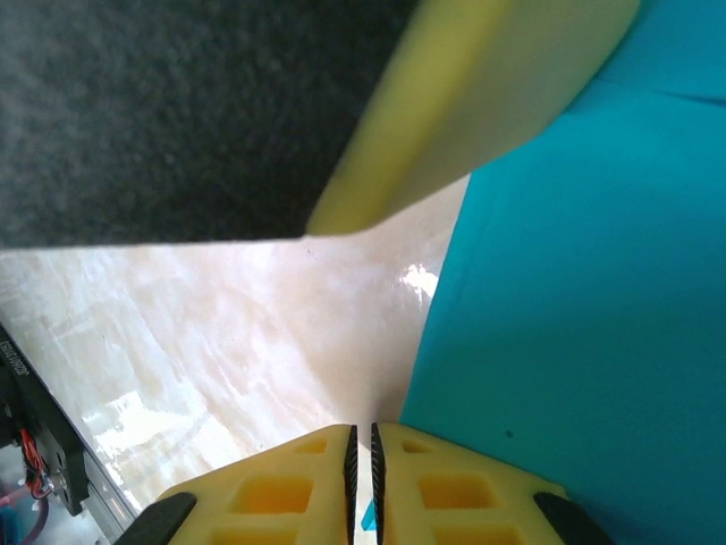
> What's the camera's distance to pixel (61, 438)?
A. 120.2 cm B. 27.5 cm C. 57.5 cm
B
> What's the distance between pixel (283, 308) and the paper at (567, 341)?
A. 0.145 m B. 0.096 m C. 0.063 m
C
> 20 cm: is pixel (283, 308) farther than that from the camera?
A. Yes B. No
B
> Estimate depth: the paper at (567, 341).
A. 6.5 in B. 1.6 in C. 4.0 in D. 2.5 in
D
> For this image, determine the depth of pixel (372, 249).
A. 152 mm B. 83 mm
B
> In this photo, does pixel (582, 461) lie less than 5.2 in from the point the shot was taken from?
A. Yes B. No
A
